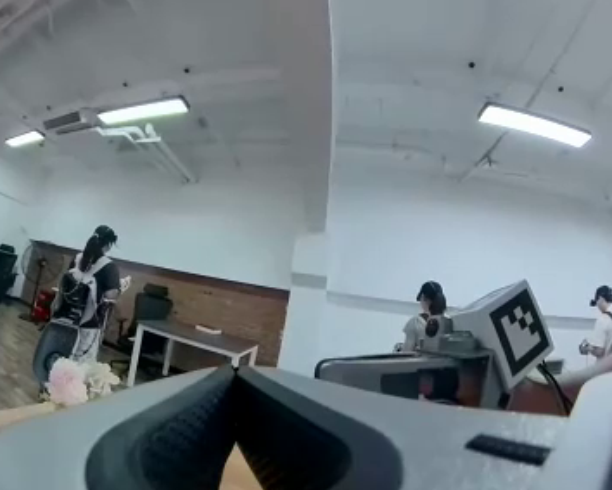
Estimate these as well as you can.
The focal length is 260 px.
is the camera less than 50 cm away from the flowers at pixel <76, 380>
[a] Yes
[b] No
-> [a]
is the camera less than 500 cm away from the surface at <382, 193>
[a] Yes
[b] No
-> [a]
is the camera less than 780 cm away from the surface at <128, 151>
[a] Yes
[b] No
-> [a]
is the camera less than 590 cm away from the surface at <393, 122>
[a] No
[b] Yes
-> [b]
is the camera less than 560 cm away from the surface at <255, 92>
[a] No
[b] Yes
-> [b]
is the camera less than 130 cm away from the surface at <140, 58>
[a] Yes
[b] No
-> [b]
